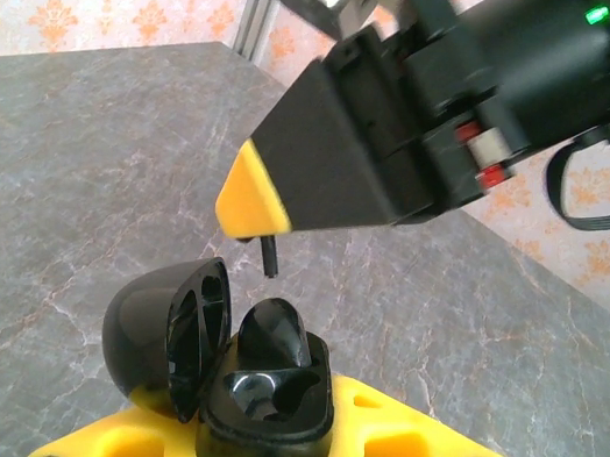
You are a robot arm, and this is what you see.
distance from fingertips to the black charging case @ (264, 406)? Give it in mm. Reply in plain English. The gap between the jaw tips and the black charging case @ (264, 406) is about 18 mm.
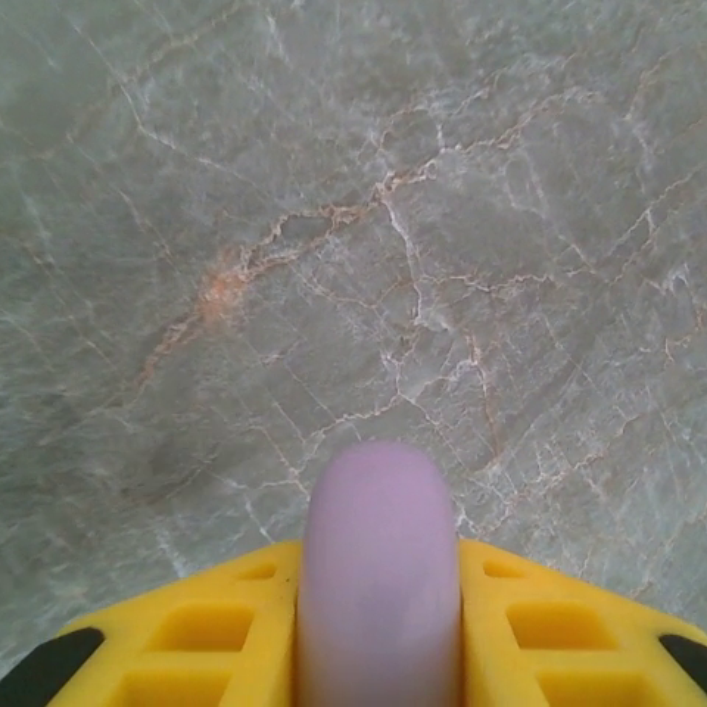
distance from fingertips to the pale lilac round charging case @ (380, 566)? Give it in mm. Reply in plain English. The gap between the jaw tips and the pale lilac round charging case @ (380, 566) is about 29 mm.
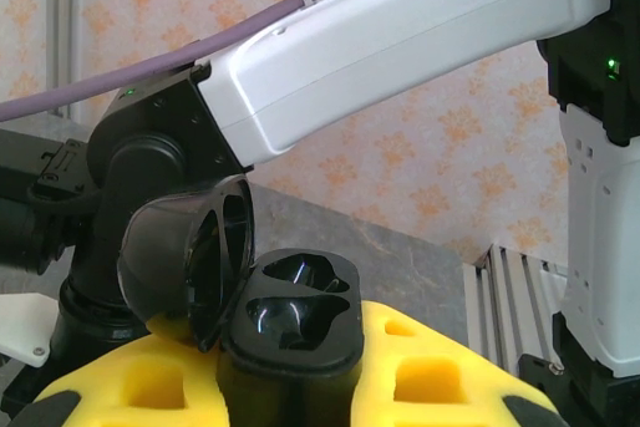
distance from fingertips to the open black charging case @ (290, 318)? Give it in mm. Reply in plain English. The gap between the jaw tips and the open black charging case @ (290, 318) is about 15 mm.
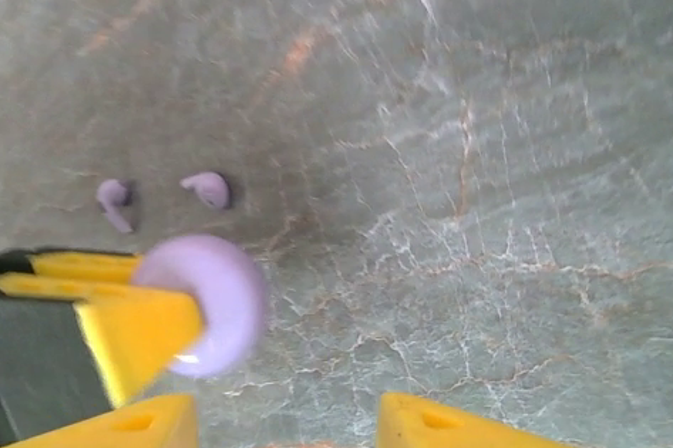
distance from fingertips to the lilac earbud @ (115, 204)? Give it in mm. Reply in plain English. The gap between the jaw tips and the lilac earbud @ (115, 204) is about 250 mm.
